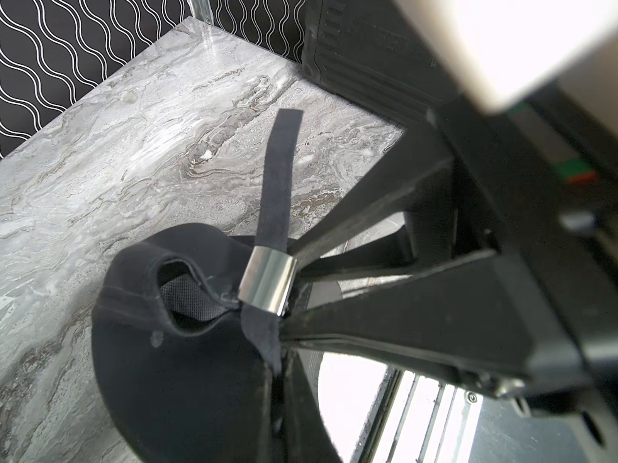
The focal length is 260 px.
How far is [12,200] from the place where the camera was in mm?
369

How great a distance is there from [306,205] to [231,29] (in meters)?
0.552

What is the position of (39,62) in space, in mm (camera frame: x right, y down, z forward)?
(-479, -281, 393)

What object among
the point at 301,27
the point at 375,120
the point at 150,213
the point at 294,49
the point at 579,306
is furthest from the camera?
the point at 294,49

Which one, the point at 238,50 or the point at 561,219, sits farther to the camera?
the point at 238,50

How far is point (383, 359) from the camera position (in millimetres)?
100

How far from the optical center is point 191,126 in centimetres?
46.3

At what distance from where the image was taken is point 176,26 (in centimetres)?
58.0

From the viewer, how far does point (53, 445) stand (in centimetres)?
27.3

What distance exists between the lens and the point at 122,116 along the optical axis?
0.456m

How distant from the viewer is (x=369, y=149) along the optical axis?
1.584ft

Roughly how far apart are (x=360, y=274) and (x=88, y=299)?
1.292 feet

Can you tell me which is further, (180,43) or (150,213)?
(180,43)

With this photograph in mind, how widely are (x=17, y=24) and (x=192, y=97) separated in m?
0.282

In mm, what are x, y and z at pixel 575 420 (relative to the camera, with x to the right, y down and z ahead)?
(77, 52, 88)

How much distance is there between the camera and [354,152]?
1.563ft

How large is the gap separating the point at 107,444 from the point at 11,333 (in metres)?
0.193

